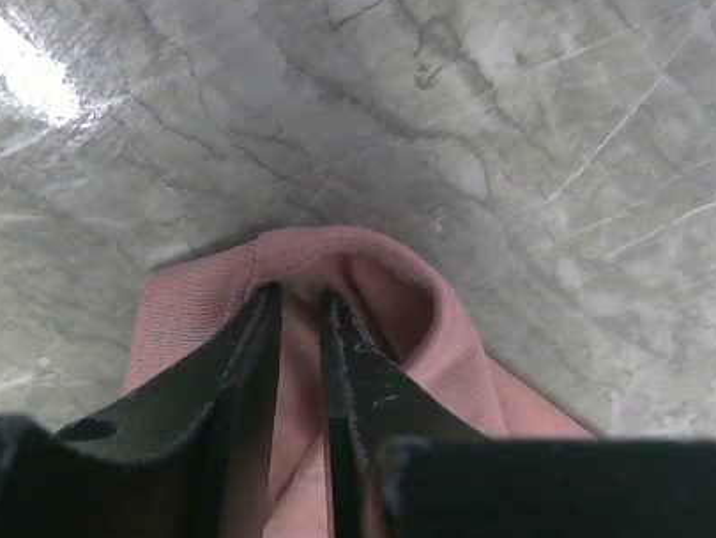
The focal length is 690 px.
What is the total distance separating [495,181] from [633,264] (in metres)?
0.04

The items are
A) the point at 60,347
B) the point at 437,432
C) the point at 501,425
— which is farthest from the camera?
the point at 501,425

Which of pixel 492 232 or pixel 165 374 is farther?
pixel 492 232

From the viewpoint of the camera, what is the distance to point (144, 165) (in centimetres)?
13.4

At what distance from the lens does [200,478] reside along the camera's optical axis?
0.229ft

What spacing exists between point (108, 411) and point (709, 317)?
0.15 meters

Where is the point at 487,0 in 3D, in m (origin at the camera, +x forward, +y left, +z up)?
(0.129, -0.024, 0.051)

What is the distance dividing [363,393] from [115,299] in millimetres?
78

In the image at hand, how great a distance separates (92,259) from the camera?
5.58 inches

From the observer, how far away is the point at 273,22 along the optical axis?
124mm

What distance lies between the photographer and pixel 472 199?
0.15 metres

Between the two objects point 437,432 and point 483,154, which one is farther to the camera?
point 483,154

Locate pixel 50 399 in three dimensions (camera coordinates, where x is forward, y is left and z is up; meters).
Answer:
(0.157, 0.071, -0.030)

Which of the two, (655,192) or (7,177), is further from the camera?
(655,192)

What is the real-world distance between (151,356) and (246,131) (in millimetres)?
55

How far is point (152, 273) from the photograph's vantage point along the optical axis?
146mm

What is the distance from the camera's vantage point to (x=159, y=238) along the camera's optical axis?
0.14 metres

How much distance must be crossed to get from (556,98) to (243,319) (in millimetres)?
78

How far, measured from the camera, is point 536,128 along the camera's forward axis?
5.70 inches

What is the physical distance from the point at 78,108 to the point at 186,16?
0.088ft

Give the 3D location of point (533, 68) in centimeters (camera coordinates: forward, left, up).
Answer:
(13.8, -3.5, 4.0)

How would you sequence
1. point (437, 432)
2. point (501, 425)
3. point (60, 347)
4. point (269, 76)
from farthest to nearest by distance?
point (501, 425) → point (60, 347) → point (269, 76) → point (437, 432)

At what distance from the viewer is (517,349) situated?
0.17 m
